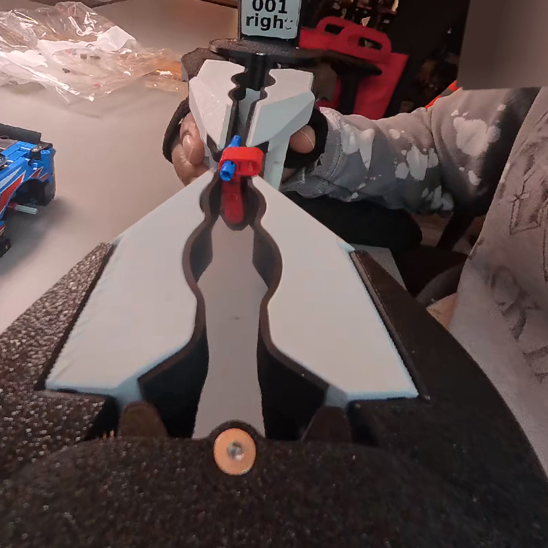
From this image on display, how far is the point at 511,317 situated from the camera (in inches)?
10.47

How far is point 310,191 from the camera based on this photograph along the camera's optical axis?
0.386 m

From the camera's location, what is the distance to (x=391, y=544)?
51 millimetres

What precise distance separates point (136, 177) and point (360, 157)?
9.19 inches

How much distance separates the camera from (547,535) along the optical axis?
0.058m

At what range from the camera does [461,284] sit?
32.2 cm

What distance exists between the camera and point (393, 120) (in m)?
0.392

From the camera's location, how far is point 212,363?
243mm

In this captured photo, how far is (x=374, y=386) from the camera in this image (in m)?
0.071

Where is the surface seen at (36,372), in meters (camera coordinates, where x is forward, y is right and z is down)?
(0.065, -0.042, 0.017)

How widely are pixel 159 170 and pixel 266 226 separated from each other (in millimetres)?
333

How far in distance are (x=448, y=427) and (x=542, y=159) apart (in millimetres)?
257

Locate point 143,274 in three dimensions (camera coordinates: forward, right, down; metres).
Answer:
(0.086, -0.031, 0.000)

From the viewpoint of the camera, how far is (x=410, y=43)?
3.785 ft

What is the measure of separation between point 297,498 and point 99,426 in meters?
0.032

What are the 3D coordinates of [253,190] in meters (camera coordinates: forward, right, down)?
(0.119, -0.007, -0.028)

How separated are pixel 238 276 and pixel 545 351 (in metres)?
0.198
